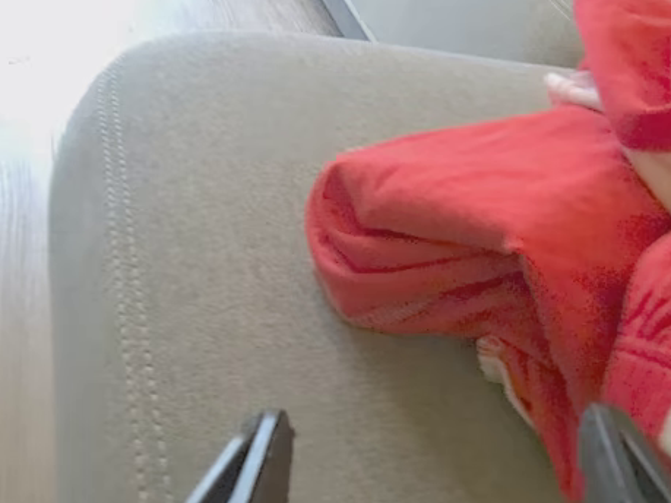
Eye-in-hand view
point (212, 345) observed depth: 0.249 m.
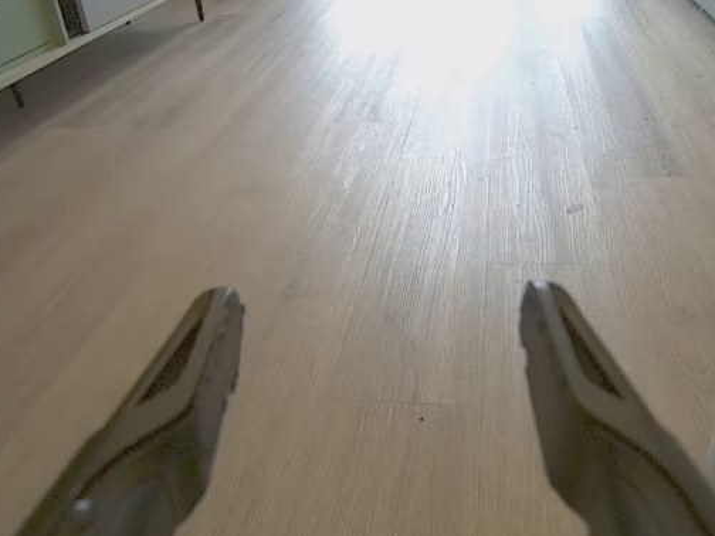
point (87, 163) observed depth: 1.551 m.
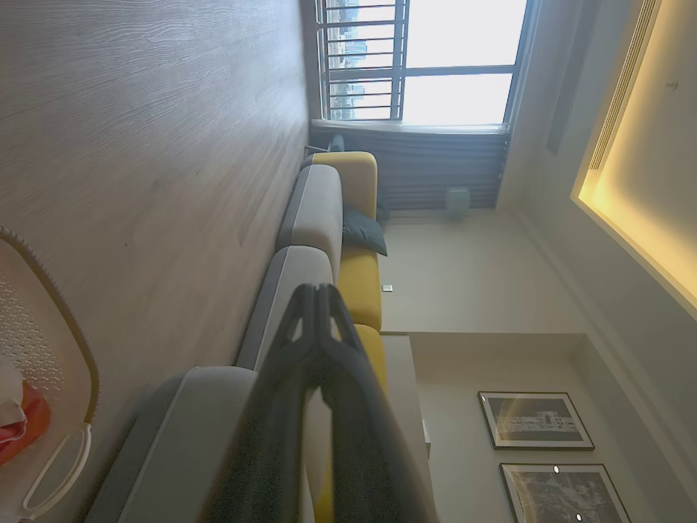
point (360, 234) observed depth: 2.902 m.
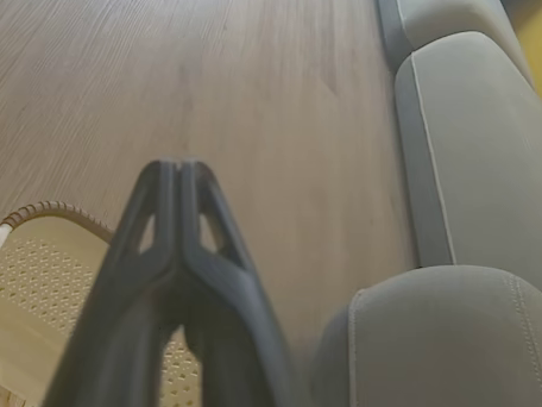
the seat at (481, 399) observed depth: 0.701 m.
